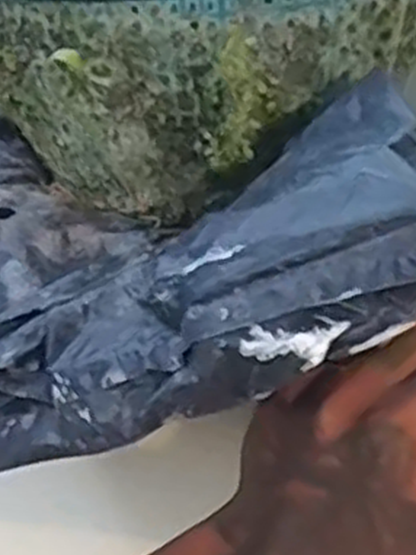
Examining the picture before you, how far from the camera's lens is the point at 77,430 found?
0.256 meters

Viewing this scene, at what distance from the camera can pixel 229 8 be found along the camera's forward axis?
278 millimetres

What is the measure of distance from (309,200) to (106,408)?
8.0 centimetres

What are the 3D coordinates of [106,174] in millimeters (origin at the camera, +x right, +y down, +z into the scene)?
(-36, -37, 330)

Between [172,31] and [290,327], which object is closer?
[290,327]

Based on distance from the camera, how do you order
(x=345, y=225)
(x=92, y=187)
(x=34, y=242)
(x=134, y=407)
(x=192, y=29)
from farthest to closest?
(x=92, y=187) → (x=34, y=242) → (x=192, y=29) → (x=134, y=407) → (x=345, y=225)

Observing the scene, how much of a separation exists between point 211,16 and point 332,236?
0.305ft

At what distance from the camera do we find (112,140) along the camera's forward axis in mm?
314

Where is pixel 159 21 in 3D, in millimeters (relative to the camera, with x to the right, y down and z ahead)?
(-15, -77, 279)

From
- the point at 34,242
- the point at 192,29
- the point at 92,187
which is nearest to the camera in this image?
the point at 192,29

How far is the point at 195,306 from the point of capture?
230 mm

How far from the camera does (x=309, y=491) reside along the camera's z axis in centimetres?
27.1

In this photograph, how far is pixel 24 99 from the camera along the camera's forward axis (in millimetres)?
314

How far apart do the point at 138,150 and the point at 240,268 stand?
0.101 metres

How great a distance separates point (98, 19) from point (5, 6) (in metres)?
0.035

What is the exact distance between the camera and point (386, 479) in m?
0.251

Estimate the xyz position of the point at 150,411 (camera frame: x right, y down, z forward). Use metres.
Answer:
(-0.015, 0.036, 0.245)

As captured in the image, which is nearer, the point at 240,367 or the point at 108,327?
the point at 240,367

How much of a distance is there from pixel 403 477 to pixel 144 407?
0.241 feet

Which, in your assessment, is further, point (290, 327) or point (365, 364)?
point (365, 364)

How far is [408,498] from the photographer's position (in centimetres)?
25.0

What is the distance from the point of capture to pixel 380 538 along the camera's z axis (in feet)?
0.859
